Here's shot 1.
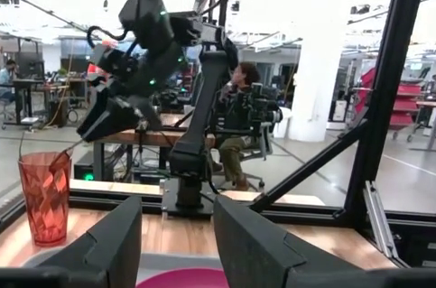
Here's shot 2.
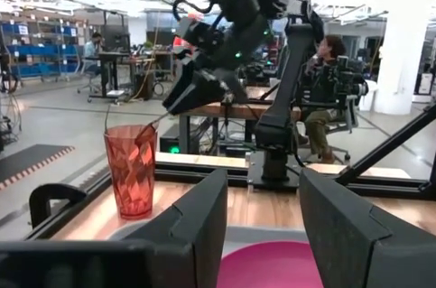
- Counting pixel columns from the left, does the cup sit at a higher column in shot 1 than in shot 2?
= no
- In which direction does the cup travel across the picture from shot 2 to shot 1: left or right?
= left
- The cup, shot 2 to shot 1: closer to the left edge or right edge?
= left edge
